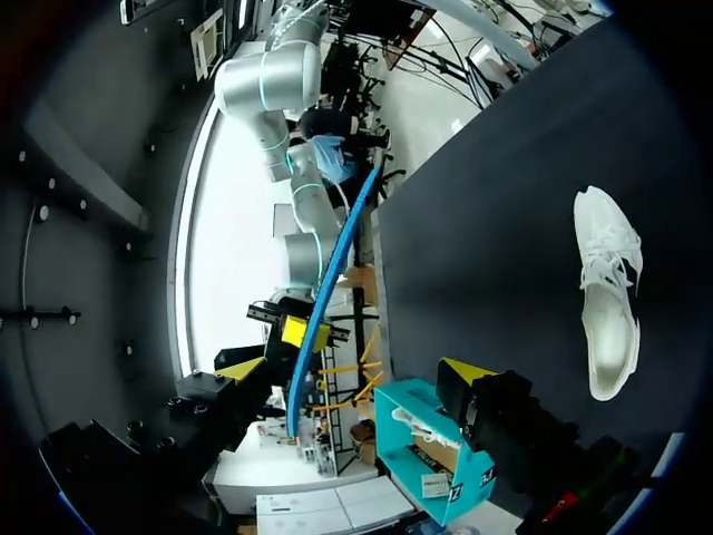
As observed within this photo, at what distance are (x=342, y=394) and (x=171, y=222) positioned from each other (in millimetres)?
3403

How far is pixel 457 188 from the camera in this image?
53.2cm

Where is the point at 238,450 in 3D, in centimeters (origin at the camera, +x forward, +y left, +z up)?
(252.8, 178.0, -274.2)

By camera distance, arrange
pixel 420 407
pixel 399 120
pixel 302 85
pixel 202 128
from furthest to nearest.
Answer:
pixel 202 128
pixel 399 120
pixel 420 407
pixel 302 85

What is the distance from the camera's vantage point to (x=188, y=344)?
2.537m

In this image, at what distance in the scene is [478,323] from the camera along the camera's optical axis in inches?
19.00

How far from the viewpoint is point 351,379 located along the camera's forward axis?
10.705 ft

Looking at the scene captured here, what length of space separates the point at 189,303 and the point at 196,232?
3.346 feet

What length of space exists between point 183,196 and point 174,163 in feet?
2.134

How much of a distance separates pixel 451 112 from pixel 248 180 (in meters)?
2.923

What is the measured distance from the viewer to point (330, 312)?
3.301 m

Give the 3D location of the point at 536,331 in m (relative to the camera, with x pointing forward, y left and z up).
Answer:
(0.331, -0.338, -0.109)

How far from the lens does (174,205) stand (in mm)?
2372

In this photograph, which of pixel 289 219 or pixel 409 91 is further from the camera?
pixel 289 219

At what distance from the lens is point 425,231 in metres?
0.683

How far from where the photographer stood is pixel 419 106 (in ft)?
5.902

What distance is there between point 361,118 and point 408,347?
10.809 ft

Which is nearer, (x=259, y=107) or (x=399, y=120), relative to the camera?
(x=259, y=107)

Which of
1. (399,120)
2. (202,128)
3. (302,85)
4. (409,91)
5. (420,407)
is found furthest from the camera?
(202,128)

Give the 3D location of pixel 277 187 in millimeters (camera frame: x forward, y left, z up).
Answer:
(3250, 1149, 1282)

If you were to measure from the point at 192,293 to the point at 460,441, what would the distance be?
340.3cm

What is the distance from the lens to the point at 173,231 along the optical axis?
233.9 cm
